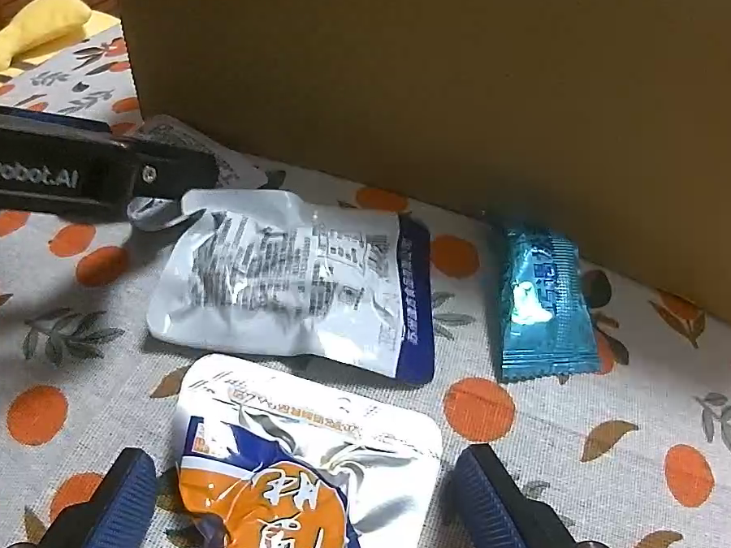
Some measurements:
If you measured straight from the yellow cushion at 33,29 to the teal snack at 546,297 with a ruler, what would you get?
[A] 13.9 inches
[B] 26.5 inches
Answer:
[B] 26.5 inches
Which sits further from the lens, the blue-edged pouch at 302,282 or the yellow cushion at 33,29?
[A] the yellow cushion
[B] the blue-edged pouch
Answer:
[A] the yellow cushion
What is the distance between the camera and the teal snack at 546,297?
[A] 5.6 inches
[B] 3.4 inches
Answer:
[A] 5.6 inches
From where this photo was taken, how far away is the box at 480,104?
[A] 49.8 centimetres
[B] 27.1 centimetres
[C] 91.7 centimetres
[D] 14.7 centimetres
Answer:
[D] 14.7 centimetres
